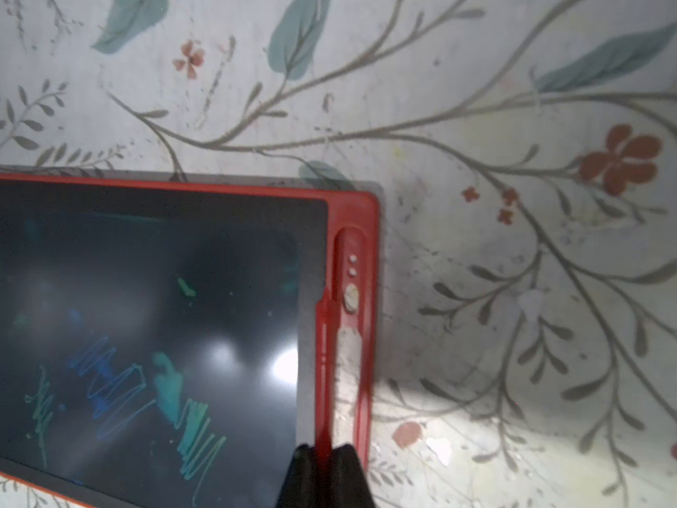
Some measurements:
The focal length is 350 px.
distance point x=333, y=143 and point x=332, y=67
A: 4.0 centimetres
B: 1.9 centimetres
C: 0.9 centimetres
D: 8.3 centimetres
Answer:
B
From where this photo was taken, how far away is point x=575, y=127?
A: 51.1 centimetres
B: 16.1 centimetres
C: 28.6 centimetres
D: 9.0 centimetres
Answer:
D
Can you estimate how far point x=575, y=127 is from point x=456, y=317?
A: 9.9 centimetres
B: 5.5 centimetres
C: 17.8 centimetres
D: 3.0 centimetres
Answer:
B
